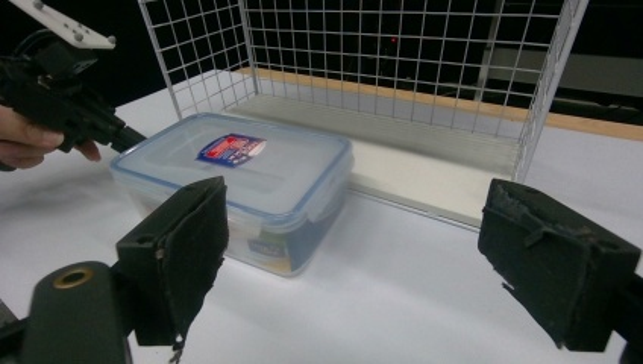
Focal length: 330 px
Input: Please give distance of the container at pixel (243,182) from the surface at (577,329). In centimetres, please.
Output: 21.8
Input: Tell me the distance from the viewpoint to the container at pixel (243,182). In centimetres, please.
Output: 25.2
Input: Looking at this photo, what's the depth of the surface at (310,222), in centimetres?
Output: 24.4
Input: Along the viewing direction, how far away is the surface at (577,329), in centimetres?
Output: 6.7
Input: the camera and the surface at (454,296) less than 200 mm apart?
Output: no
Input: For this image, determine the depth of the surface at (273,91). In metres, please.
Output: 0.556
